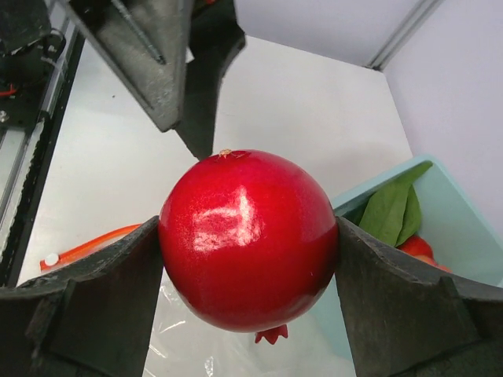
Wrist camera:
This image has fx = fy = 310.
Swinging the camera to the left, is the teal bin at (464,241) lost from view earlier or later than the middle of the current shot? earlier
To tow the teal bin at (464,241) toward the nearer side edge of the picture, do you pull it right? yes
